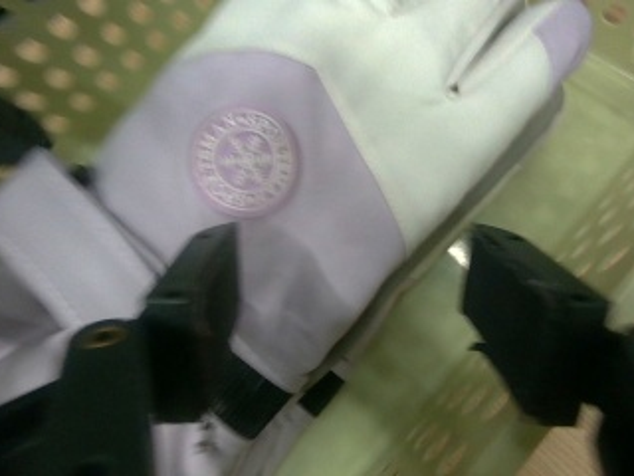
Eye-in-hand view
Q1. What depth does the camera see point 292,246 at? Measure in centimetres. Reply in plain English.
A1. Point 292,246 sits 10.1 centimeters from the camera.

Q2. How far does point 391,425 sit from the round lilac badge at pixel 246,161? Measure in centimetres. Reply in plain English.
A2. A string stretched from the round lilac badge at pixel 246,161 to point 391,425 would measure 11.0 centimeters.

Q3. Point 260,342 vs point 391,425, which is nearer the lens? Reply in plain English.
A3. Of point 260,342 and point 391,425, nearest the camera position is point 260,342.

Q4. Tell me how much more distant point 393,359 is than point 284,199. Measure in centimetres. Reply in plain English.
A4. Compared with point 284,199, point 393,359 is farther from the lens by 5.9 centimeters.

